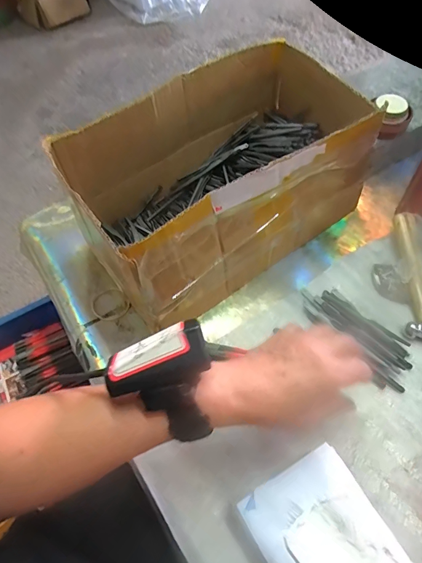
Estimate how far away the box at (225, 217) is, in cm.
43.7
